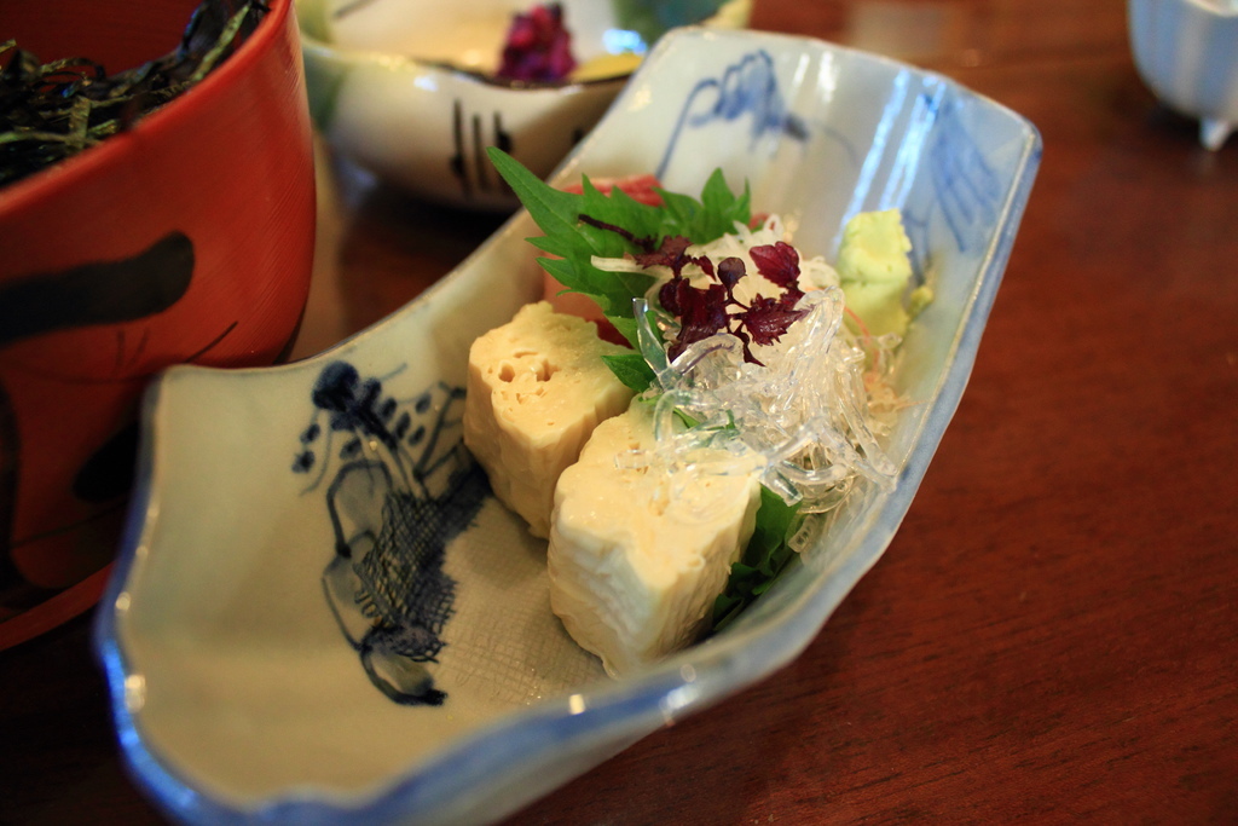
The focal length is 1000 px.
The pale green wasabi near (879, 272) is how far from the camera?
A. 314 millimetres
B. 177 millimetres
B
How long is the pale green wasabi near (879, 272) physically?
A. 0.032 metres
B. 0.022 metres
B
